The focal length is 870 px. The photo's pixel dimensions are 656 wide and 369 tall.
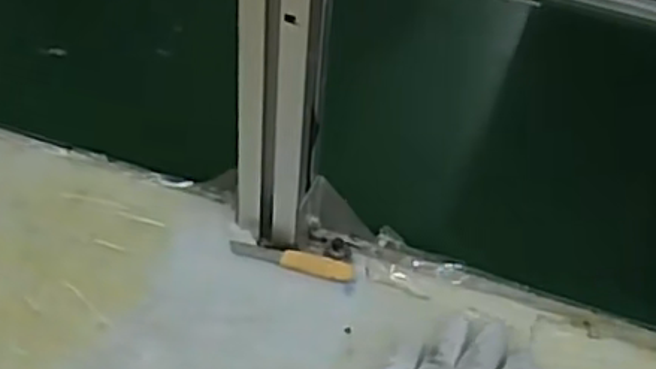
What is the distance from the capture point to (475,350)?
503 mm

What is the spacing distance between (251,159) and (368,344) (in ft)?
0.435

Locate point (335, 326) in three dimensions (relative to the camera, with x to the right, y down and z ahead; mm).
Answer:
(5, 87, 535)

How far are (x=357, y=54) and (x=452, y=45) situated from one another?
97 mm

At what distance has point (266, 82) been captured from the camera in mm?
494

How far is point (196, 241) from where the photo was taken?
571 mm

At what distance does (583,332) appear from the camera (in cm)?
53.9

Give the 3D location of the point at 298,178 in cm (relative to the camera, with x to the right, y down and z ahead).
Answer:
(-1.8, -0.4, 53.2)

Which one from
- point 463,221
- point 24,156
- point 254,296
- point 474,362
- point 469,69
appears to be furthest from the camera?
point 469,69

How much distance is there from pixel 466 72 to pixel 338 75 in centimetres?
12.5

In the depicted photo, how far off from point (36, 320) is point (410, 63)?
44.0 centimetres

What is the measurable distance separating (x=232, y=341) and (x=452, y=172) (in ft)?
0.934

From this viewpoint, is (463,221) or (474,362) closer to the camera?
(474,362)

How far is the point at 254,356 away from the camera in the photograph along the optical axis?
0.515 m

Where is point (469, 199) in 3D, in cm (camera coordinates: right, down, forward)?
(11.6, 1.2, 70.7)

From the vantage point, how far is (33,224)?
58.1 cm

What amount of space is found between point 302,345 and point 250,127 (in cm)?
13.4

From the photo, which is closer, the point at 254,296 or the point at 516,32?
the point at 254,296

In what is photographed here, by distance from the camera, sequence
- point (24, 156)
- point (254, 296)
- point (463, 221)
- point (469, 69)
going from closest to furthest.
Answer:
1. point (254, 296)
2. point (24, 156)
3. point (463, 221)
4. point (469, 69)

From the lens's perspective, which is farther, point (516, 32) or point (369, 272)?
point (516, 32)

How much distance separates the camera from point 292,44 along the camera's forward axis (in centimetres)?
46.8

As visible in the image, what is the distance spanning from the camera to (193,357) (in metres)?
0.510

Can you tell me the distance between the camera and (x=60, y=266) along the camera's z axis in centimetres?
56.0
